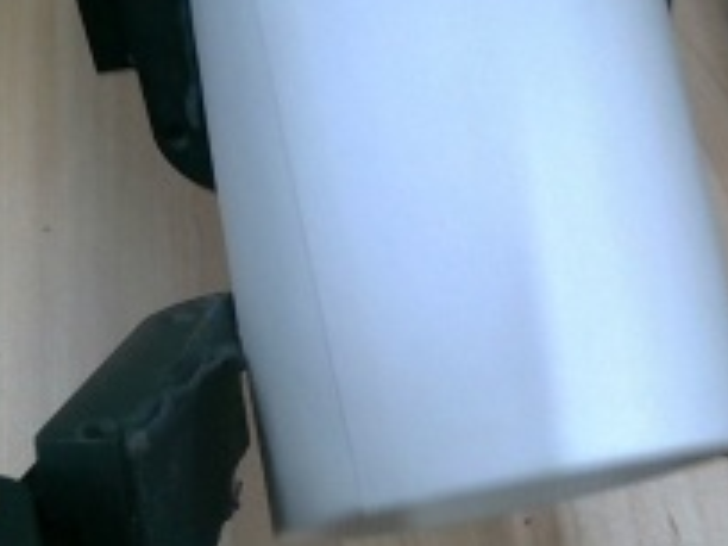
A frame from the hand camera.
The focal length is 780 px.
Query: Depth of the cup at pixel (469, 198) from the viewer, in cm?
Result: Its depth is about 7.3 cm.
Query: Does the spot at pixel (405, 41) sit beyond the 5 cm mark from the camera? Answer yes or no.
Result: yes
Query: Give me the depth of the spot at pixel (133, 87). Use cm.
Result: It's 22.0 cm away.
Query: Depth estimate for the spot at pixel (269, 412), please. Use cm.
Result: About 8.1 cm.
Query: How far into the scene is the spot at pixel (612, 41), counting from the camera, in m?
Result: That's 0.077 m.
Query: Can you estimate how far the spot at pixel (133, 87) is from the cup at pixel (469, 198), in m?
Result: roughly 0.170 m
